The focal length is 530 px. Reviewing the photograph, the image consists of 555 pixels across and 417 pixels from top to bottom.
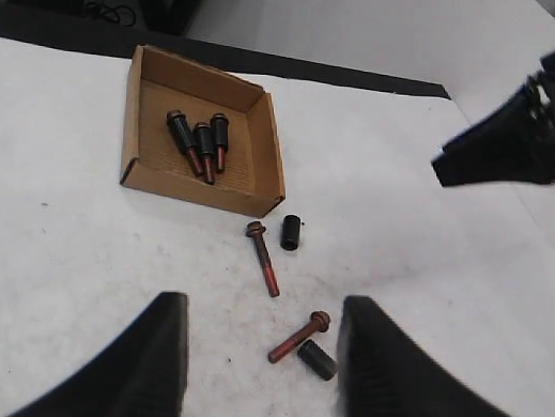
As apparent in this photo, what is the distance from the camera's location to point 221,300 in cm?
45.7

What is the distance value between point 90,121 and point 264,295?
0.230m

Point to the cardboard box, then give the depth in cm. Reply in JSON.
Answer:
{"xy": [198, 192], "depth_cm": 48.7}

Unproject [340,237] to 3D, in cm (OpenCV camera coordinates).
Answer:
(6.9, 3.2, 58.2)

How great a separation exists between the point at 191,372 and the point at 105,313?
0.261 feet

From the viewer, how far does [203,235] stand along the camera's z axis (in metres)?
0.485

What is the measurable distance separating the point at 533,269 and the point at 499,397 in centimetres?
24.3

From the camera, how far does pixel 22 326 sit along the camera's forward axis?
0.362 metres

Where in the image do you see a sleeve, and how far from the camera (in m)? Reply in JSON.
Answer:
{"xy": [291, 232], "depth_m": 0.525}

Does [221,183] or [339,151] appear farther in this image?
[339,151]

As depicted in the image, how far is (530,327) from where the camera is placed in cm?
66.8

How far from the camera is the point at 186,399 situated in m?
0.393

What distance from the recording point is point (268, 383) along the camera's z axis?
43.7 cm

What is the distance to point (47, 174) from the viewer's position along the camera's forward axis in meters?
0.436

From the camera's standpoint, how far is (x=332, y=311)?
0.516 meters

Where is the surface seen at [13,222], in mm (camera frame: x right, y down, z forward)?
(-200, 11, 398)

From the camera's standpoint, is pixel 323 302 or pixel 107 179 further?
pixel 323 302

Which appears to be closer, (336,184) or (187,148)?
(187,148)

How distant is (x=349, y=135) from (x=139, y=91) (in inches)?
12.24
